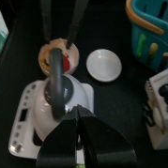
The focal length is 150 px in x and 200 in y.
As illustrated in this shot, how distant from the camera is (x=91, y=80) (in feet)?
1.416

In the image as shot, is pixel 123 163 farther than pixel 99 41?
No

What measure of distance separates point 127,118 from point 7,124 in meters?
0.297

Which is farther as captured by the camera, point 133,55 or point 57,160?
point 133,55

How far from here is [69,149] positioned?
0.077 metres

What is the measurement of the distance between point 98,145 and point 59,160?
0.023 metres

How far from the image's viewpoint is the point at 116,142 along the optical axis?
0.083 meters

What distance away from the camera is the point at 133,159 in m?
0.073

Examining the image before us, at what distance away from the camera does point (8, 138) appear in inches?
13.10

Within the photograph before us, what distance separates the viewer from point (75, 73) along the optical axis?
0.443 meters

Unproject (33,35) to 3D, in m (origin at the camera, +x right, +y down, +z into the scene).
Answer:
(-0.192, -0.138, 0.550)

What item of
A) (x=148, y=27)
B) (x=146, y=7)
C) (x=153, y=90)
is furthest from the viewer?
(x=146, y=7)

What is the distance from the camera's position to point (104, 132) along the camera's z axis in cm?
9.2

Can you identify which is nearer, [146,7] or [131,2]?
[131,2]

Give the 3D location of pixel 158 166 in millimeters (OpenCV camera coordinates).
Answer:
(153, 128, 309)

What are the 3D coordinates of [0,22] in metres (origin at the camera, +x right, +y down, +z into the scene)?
(-1.264, -0.706, 2.158)

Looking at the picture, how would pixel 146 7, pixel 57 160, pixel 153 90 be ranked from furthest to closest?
1. pixel 146 7
2. pixel 153 90
3. pixel 57 160

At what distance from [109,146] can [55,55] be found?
190 mm

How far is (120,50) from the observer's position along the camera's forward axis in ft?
1.634

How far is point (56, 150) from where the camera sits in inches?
2.96

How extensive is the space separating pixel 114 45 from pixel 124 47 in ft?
0.110

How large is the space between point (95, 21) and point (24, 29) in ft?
0.908

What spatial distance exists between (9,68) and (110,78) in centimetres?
31.3
